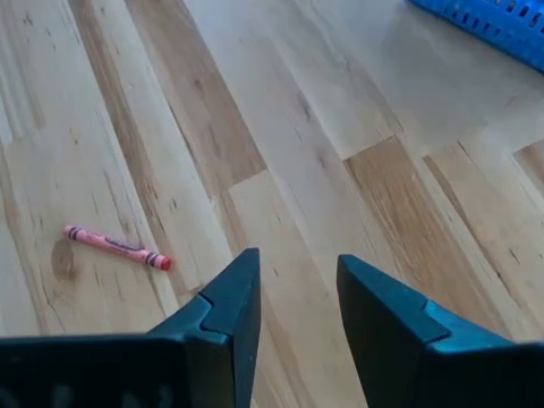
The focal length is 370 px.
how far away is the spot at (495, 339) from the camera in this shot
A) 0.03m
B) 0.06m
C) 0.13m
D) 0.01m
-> B
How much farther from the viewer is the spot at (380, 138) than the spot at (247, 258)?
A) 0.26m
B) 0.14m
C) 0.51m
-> B
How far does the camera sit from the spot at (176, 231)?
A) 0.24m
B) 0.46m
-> A
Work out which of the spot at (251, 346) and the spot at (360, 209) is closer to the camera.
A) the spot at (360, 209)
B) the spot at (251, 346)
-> B
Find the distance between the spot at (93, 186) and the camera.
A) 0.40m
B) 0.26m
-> B
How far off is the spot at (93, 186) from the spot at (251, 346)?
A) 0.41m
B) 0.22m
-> B
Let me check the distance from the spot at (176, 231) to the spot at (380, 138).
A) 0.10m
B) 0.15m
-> B
